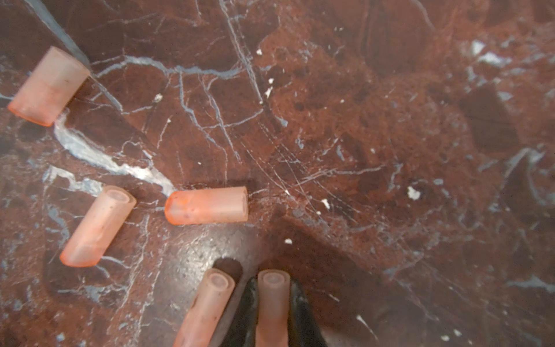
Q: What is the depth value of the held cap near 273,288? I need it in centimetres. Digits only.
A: 9
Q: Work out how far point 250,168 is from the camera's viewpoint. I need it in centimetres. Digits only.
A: 10
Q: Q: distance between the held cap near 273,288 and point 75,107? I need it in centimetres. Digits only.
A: 14
